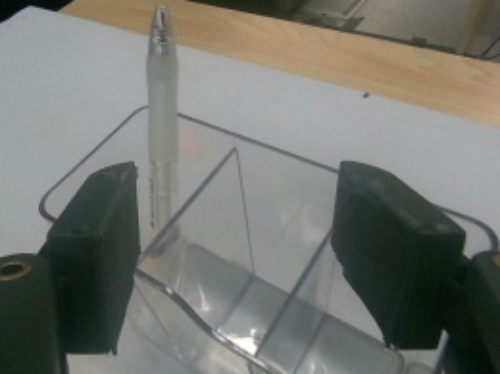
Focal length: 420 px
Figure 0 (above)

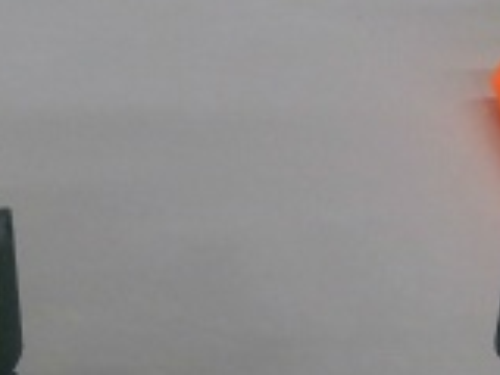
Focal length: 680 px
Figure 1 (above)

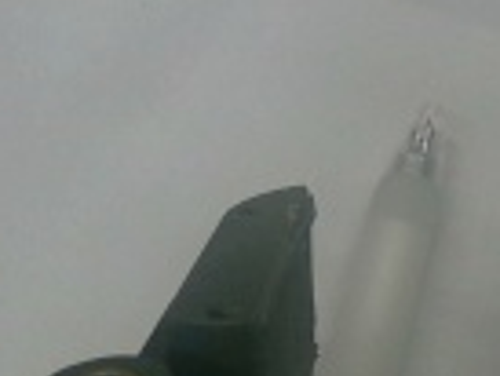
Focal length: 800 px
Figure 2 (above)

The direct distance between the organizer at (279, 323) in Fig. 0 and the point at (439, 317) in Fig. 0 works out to 2 inches.
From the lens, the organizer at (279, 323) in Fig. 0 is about 5 inches away.
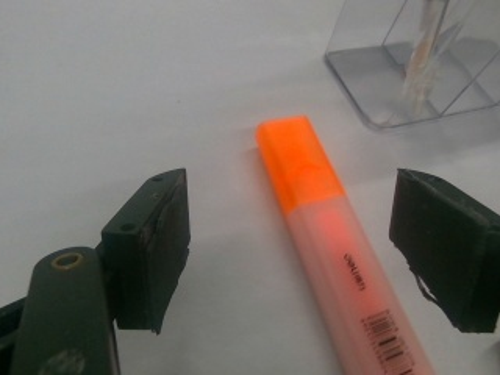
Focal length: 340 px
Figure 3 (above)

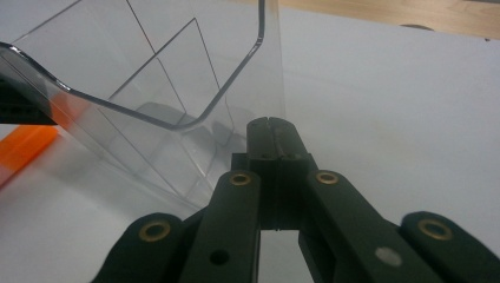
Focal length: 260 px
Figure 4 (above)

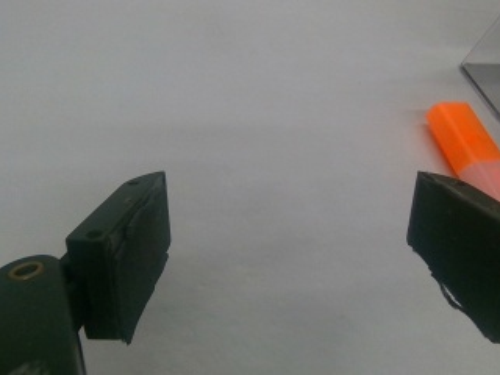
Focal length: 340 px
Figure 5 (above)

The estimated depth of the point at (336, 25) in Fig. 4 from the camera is 10 inches.
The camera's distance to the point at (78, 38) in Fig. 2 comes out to 7 inches.
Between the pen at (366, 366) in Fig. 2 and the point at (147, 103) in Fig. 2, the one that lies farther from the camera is the point at (147, 103) in Fig. 2.
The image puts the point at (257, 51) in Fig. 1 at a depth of 7 inches.
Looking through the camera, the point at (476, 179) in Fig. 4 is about 6 inches away.
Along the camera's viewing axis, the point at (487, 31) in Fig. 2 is 6 inches out.
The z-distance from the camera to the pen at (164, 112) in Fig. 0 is 6 inches.
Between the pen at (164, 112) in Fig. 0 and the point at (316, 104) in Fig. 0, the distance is 7 inches.
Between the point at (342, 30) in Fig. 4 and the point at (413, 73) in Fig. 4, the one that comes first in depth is the point at (413, 73) in Fig. 4.
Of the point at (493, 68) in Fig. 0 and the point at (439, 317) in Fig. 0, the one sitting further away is the point at (493, 68) in Fig. 0.
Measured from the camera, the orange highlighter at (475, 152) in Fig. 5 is 6 inches away.
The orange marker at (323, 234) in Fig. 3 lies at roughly 5 inches from the camera.
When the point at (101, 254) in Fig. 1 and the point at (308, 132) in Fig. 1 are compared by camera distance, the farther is the point at (308, 132) in Fig. 1.
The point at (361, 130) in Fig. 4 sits 7 inches from the camera.
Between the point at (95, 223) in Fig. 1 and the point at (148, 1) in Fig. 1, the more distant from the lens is the point at (148, 1) in Fig. 1.
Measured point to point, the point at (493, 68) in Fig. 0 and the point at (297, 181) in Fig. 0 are 11 inches apart.
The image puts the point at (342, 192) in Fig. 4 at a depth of 3 inches.
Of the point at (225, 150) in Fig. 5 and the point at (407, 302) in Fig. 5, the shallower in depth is the point at (407, 302) in Fig. 5.
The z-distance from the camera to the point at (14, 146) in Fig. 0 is 12 inches.
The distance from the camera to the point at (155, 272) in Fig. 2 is 5 inches.
